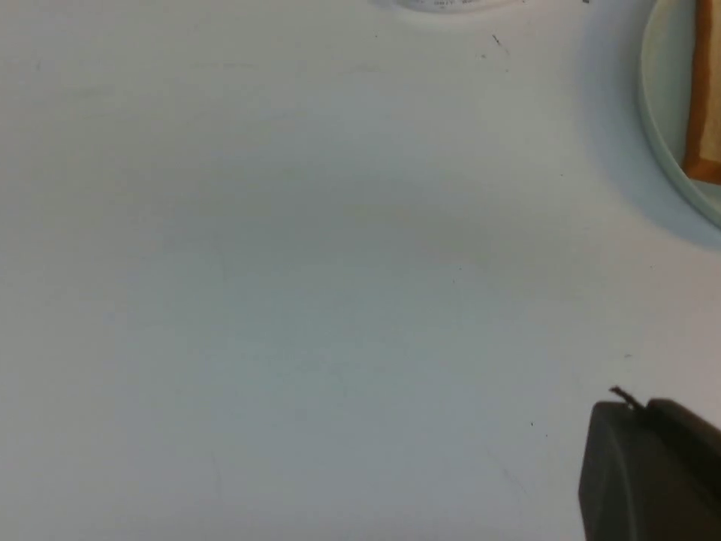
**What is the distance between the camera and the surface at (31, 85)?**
Somewhere near 33.2 cm.

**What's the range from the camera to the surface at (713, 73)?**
Estimated at 35.5 cm.

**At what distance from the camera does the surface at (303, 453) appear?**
Roughly 29.6 cm from the viewpoint.

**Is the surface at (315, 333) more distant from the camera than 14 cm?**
yes

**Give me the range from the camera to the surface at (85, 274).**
The surface at (85, 274) sits about 30.8 cm away.

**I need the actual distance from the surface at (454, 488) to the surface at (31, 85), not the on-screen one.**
27.5 cm

